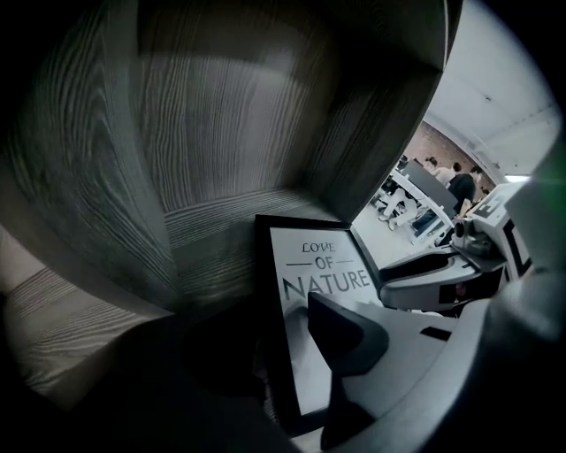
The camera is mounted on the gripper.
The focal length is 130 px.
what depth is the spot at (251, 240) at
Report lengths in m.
about 0.146 m
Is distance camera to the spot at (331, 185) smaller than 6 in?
no
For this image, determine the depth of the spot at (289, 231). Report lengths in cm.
about 13.9 cm
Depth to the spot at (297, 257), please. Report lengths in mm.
about 124 mm
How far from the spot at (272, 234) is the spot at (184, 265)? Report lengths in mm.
about 90 mm
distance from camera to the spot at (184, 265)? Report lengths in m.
about 0.104 m
